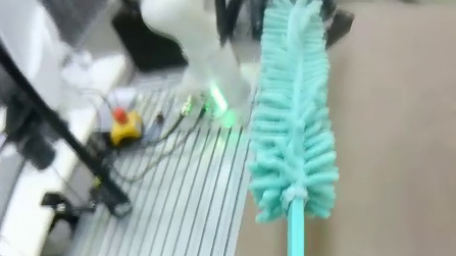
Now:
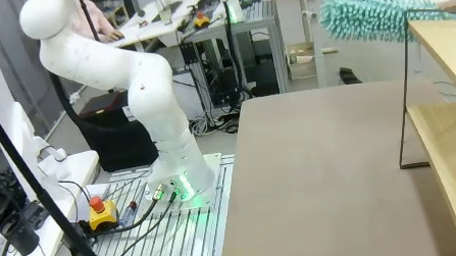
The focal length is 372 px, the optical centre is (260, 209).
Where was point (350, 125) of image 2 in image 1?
[405, 53]
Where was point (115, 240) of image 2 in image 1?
[139, 155]
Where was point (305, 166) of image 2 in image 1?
[350, 94]
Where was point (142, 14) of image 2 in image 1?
out of view
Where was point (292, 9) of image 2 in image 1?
out of view
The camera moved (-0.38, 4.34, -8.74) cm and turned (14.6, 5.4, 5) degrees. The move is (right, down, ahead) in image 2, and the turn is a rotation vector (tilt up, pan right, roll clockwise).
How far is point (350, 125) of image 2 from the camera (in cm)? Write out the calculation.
Match in image 1: (405, 53)
Lens distortion: too large to triangulate
Depth by eye ≈ 90.4 cm
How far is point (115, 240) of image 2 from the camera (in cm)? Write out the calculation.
Match in image 1: (139, 155)
Lens distortion: too large to triangulate
Depth by eye ≈ 107.0 cm
